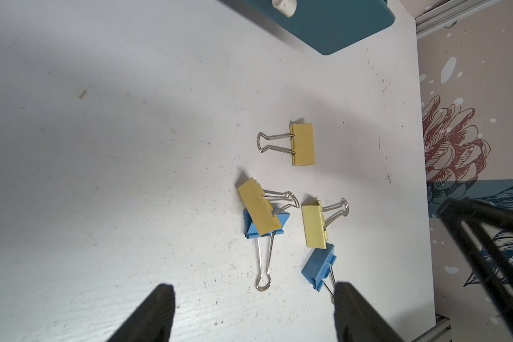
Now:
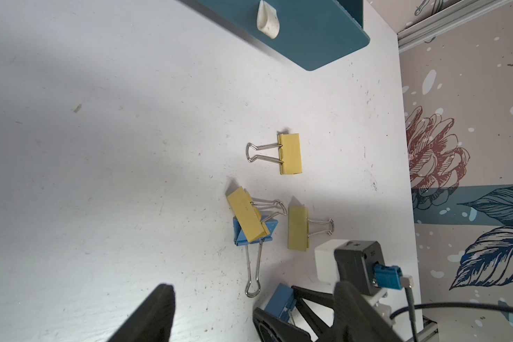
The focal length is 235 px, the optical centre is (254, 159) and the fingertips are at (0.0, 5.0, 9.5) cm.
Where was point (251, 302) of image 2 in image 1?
[261, 296]
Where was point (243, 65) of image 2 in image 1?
[254, 50]
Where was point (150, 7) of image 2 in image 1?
out of view
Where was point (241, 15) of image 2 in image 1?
out of view
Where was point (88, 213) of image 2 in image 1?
[94, 204]
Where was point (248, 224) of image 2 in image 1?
[259, 216]
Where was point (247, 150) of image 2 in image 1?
[258, 140]
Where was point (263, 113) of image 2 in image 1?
[274, 101]
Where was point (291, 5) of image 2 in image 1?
out of view
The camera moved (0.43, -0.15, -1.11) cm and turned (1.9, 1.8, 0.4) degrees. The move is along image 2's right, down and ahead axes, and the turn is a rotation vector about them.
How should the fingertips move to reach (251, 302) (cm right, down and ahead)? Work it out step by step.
Match in image 1: (261, 296)
Lens distortion: small
Corrected for the turn = (261, 296) rotated by (-1.9, -1.8, -0.4) degrees = (255, 307)
Parallax in y = 307 - 302 = 5 px, too small to triangulate
Depth by eye ≈ 25.9 cm
Right of the camera ≈ -0.4 cm
Down from the camera ≈ 14.9 cm
Offset = (right, down, depth) - fingertips = (-0.4, 14.9, 25.9) - (0.0, 5.0, 9.5) = (-0.4, 9.9, 16.4) cm
Would closing now pinch that exact spot? no
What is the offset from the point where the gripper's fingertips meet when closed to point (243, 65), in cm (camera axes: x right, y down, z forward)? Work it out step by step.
Match in image 1: (254, 50)
Lens distortion: small
Corrected for the turn = (254, 50) rotated by (-1.9, -1.8, -0.4) degrees = (246, 59)
Parallax in y = 59 - 65 = -6 px, too small to triangulate
Depth by eye ≈ 29.9 cm
Right of the camera ≈ -1.5 cm
Down from the camera ≈ -11.2 cm
Offset = (right, down, depth) - fingertips = (-1.5, -11.2, 29.9) - (0.0, 5.0, 9.5) = (-1.5, -16.2, 20.4) cm
Would closing now pinch that exact spot? no
